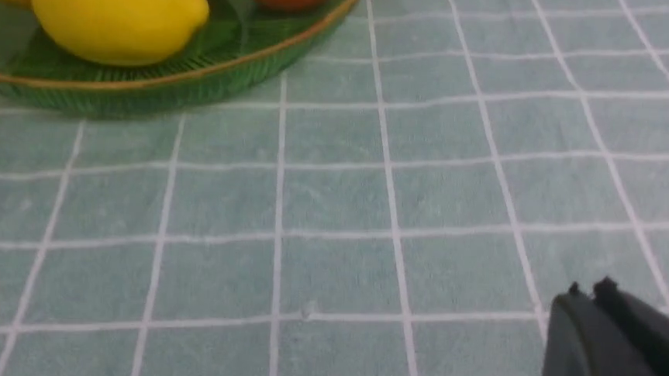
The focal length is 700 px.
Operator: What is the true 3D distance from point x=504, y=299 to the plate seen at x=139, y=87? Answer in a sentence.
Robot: I'd say 6.8 inches.
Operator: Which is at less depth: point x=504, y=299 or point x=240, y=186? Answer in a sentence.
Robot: It's point x=504, y=299.
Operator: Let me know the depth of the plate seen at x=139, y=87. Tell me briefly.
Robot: Around 11.7 inches.
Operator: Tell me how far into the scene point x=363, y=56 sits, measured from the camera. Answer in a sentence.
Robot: The depth is 14.6 inches.
